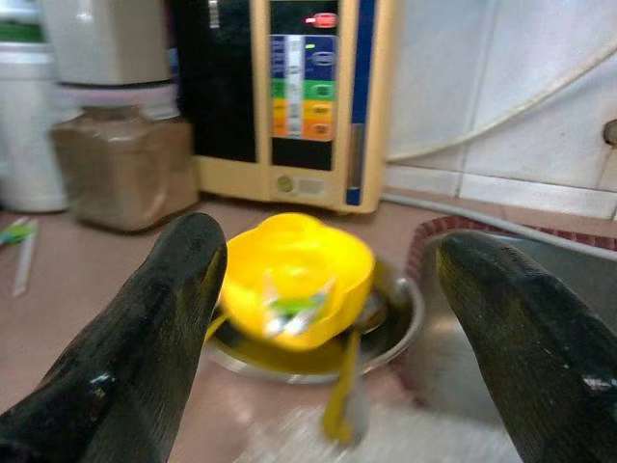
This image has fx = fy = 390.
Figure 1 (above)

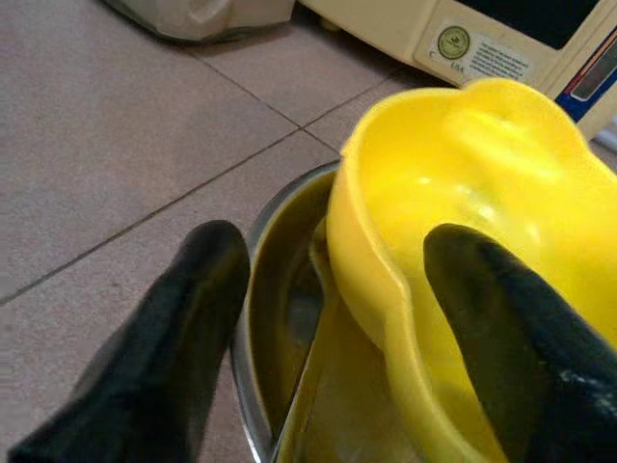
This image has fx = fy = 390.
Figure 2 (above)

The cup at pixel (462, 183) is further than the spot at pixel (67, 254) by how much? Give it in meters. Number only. 0.026
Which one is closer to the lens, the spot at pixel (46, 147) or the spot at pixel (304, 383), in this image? spot at pixel (304, 383)
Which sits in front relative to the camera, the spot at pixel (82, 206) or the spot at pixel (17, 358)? spot at pixel (17, 358)
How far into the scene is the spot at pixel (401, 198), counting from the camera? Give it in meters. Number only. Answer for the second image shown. 0.155
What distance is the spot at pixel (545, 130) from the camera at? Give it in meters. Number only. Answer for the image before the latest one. 0.476
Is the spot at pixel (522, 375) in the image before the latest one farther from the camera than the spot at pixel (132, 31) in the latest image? No
